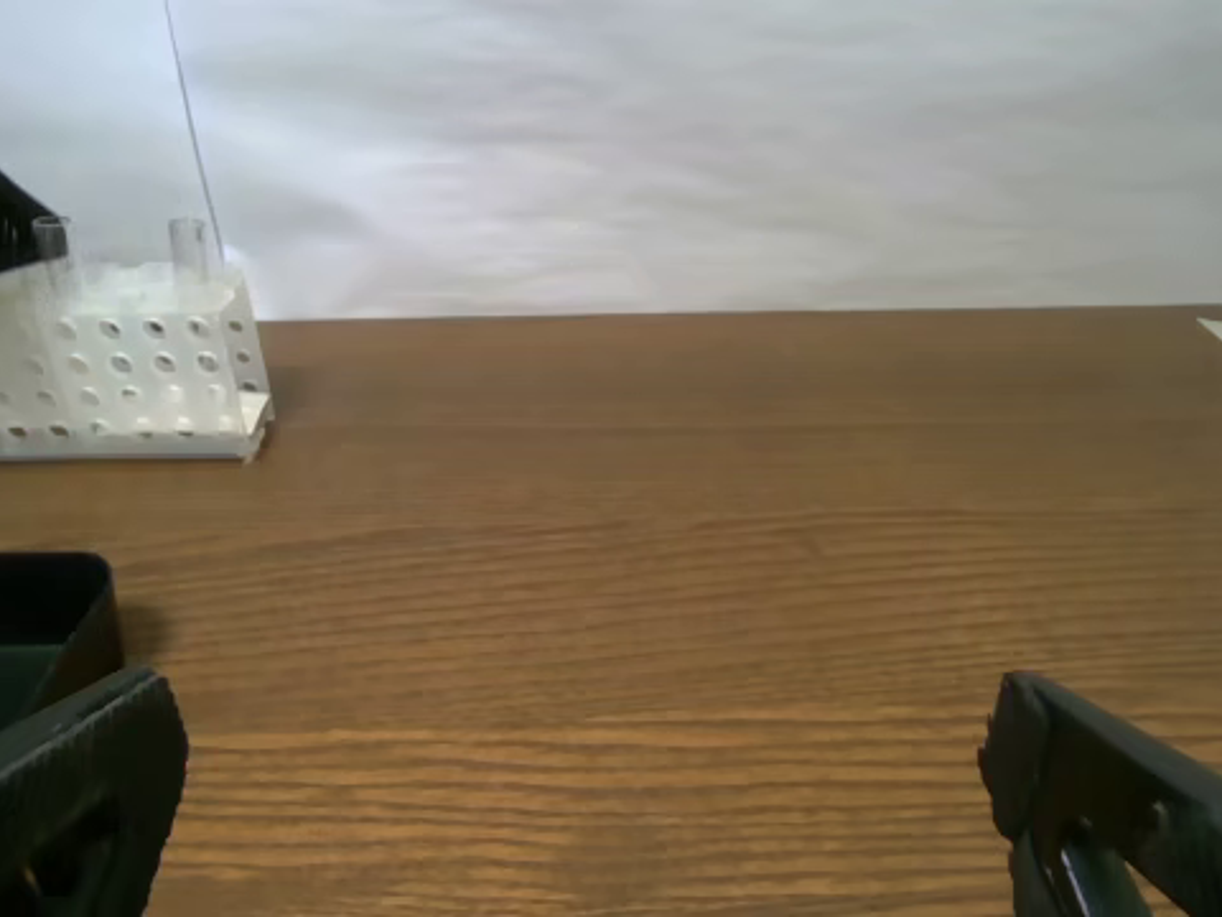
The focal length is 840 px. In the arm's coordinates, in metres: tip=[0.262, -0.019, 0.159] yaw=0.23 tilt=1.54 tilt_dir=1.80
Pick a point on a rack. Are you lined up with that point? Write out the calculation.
Rack: pixel (72, 370)
Where the gripper would land if lowered straight down: below the picture
Error right in the picture ≈ -0.270 m
Error up in the picture ≈ 0.323 m
Picture right, in the arm's axes = (cos(yaw), sin(yaw)) = (cos(0.23), sin(0.23)) = (0.974, 0.228)
Picture up, in the arm's axes = (-sin(yaw), cos(yaw)) = (-0.228, 0.974)
Move = error right × picture right + error up × picture up = -0.270 × (0.974, 0.228) + 0.323 × (-0.228, 0.974) = (-0.337, 0.253) m
Target = tip + move = (0.262, -0.019) + (-0.337, 0.253) = (-0.075, 0.234) m
Length of the move = √((-0.337)² + 0.253²) = 0.421 m
Lined up (within 0.02 m)? 0.421 ≥ 0.02, so no
